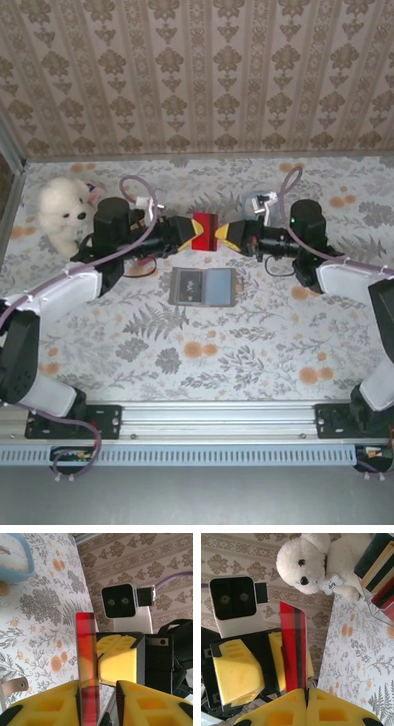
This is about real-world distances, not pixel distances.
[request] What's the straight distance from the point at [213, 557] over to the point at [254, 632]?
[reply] 568 millimetres
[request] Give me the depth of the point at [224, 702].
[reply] 123 millimetres
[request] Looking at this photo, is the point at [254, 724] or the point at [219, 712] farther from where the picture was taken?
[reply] the point at [219, 712]
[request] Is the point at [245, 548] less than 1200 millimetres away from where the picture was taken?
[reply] yes
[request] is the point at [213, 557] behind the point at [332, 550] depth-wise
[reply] yes
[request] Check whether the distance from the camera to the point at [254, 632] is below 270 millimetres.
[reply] yes
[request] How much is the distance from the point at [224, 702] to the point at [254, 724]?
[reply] 74 millimetres
